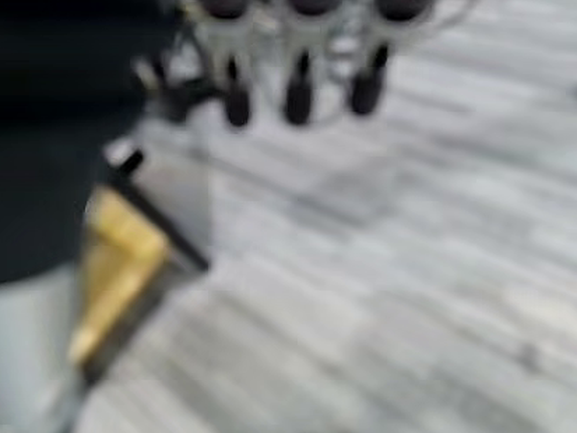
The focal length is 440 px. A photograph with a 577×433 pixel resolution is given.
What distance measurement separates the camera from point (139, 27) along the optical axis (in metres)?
0.119

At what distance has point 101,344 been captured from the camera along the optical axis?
0.725m

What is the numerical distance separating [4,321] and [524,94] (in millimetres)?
875

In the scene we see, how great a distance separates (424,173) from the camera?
764 mm

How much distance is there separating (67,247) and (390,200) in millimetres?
635

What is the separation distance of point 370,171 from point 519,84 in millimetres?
326

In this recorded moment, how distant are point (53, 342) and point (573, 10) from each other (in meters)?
1.088

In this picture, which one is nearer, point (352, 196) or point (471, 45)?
point (352, 196)

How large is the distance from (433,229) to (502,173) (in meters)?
0.153

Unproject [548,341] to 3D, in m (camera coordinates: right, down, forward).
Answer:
(0.326, 0.156, 0.573)

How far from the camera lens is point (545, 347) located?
57.0cm

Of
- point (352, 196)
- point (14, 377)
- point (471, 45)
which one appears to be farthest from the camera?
point (471, 45)

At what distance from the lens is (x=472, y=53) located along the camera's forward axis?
898 millimetres

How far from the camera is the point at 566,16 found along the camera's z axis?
0.896 meters

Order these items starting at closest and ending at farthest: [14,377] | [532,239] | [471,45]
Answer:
[14,377] < [532,239] < [471,45]

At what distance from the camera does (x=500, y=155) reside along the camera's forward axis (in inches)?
29.48

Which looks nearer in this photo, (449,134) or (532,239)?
(532,239)

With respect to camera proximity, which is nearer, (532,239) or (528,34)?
(532,239)

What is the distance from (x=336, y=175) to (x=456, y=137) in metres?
0.222

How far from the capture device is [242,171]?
2.853 ft

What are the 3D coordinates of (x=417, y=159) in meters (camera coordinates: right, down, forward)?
(0.227, -0.101, 0.783)

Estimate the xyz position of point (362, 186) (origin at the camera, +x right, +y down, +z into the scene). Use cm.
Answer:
(13.1, -5.4, 78.1)

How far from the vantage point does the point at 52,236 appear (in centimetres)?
16.0
